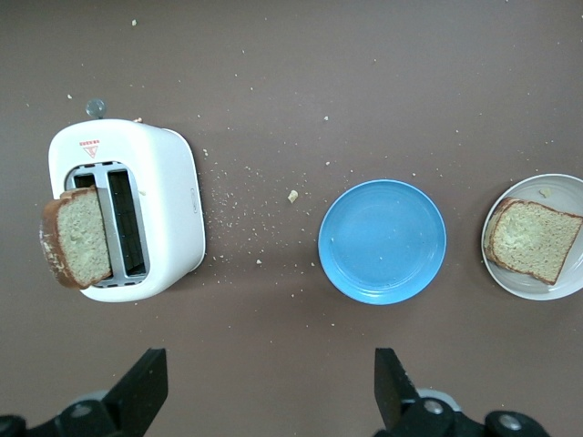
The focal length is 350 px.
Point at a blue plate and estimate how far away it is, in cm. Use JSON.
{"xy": [381, 240], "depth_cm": 56.3}
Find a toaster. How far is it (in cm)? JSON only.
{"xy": [138, 164], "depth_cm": 40.6}
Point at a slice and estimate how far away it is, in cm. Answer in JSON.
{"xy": [74, 243], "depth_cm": 37.1}
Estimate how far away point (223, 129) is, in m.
0.555
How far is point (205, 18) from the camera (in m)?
0.534
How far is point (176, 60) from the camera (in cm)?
54.3
